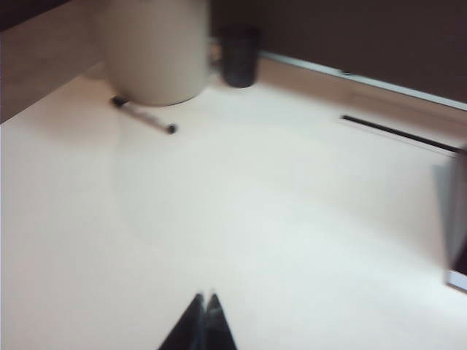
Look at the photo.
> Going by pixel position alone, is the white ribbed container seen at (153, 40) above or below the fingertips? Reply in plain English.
The white ribbed container seen at (153, 40) appears above the fingertips in the picture.
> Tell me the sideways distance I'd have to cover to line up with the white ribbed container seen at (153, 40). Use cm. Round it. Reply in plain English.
The lateral move that lines the hand up with the white ribbed container seen at (153, 40) is 13 centimeters to the left.
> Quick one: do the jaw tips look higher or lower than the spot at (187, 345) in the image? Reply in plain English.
In the image, the jaw tips appear higher than the spot at (187, 345).
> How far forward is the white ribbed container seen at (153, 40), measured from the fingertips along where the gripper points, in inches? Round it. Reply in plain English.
The forward distance from the fingertips along the gripper's axis to the white ribbed container seen at (153, 40) is 16 inches.
